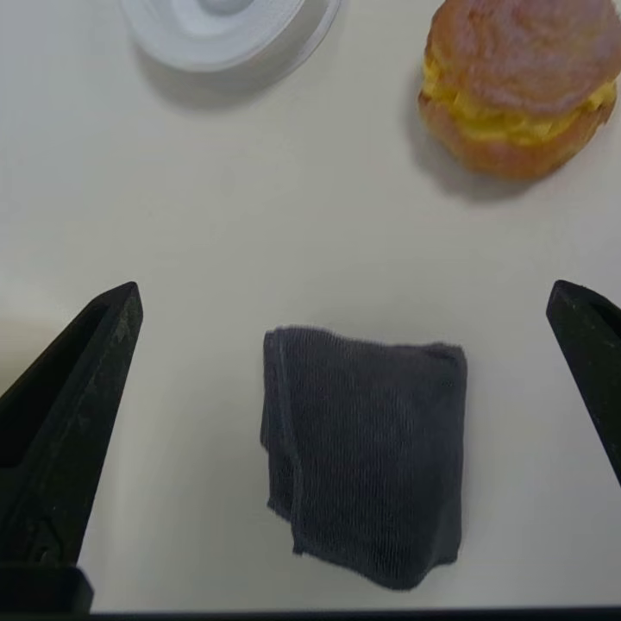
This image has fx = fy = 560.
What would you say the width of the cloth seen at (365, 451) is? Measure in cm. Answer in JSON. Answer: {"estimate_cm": 8.7}
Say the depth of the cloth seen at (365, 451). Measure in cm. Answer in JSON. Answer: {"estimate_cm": 22.7}
